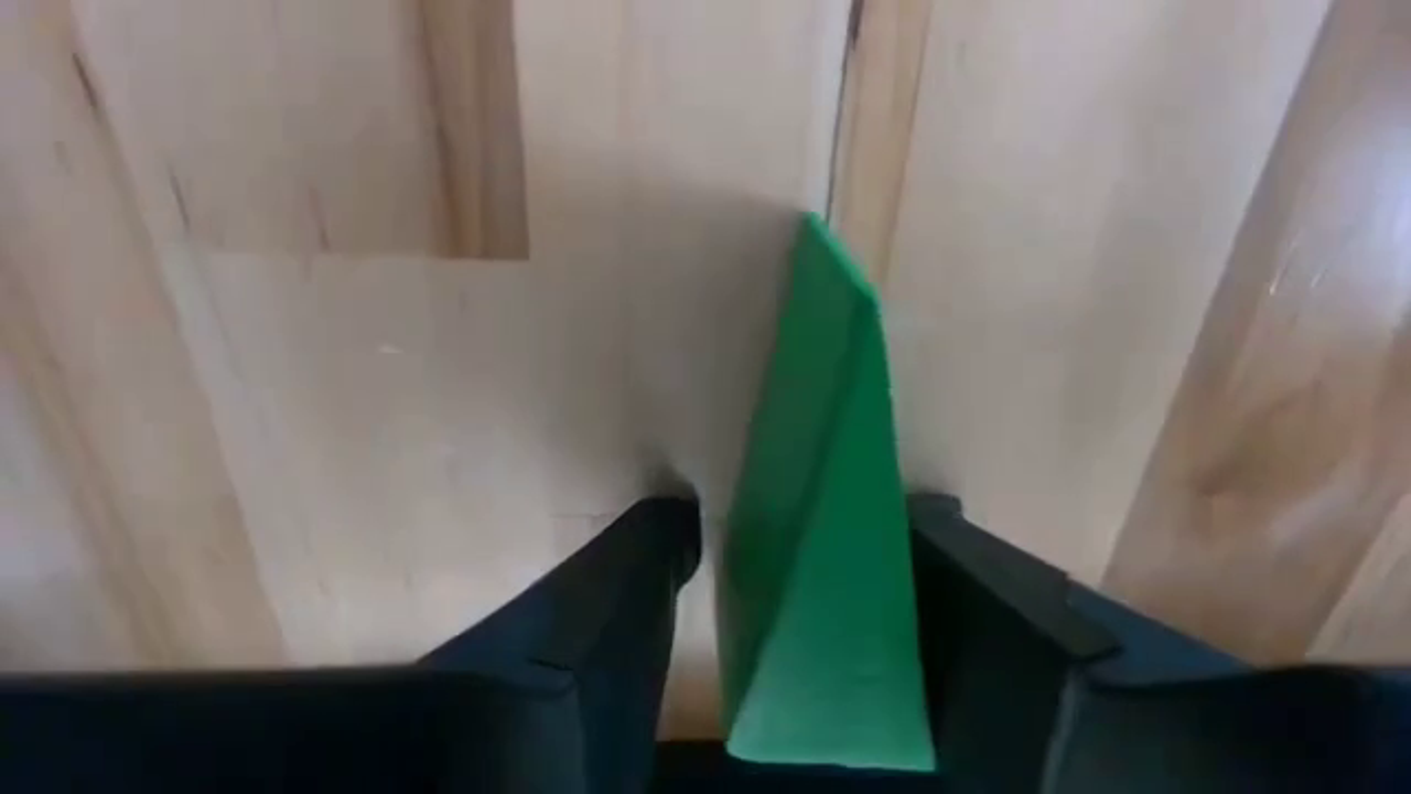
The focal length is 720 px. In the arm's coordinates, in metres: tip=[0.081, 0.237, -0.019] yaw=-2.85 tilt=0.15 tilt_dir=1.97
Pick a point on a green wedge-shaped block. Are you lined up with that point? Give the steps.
Green wedge-shaped block: at (821, 508)
Going straight down, the gripper lands at: (789, 520)
Error right in the image ≈ 0.001 m
Error up in the image ≈ 0.020 m
Image right, in the arm's axes = (cos(yaw), sin(yaw)) = (cos(-2.85), sin(-2.85)) = (-0.958, -0.287)
Image up, in the arm's axes = (-sin(yaw), cos(yaw)) = (0.287, -0.958)
Move = error right × image right + error up × image up = 0.001 × (-0.958, -0.287) + 0.020 × (0.287, -0.958) = (0.005, -0.019) m
New position = tip + move = (0.081, 0.237) + (0.005, -0.019) = (0.086, 0.218) m
Distance to move = √(0.005² + (-0.019)²) = 0.01965 m
Lined up (within 0.02 m)? 0.01965 < 0.02, so yes
